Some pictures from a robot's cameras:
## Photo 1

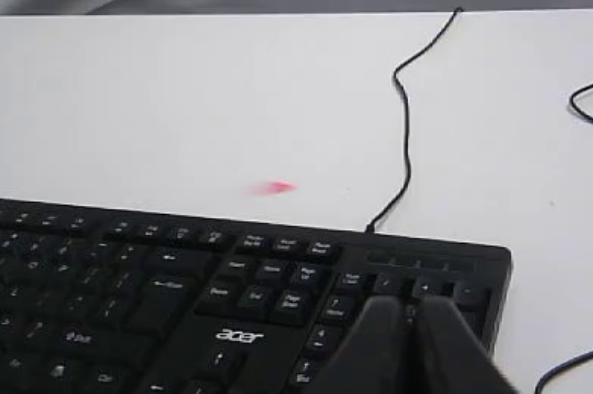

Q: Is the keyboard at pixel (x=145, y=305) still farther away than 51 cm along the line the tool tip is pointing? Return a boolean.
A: False
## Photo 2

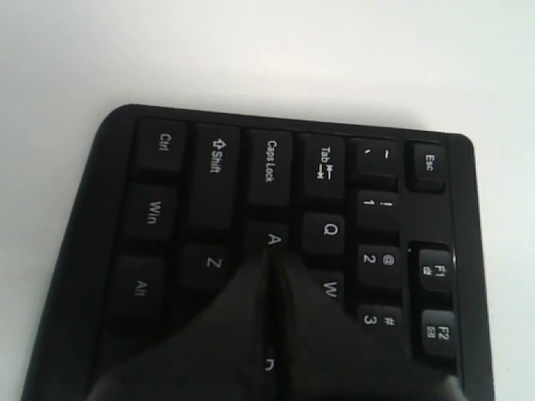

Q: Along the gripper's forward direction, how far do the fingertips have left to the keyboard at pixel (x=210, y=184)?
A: Around 3.0 cm.
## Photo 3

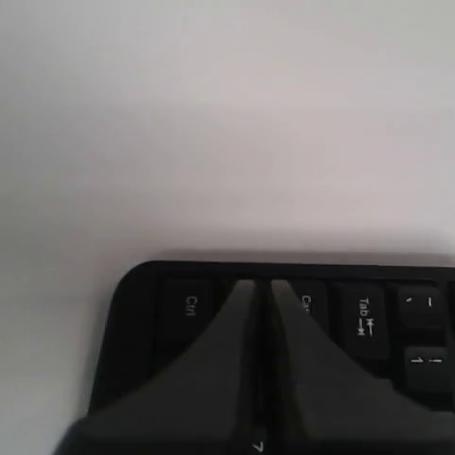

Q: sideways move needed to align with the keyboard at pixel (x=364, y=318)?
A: Right by 3.4 cm.
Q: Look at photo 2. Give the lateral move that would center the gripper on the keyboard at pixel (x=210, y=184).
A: Left by 2.0 cm.
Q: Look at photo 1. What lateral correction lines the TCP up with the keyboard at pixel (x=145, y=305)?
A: Left by 12.3 cm.
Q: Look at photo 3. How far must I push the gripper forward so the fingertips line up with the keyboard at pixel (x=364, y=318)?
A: Around 2.9 cm.
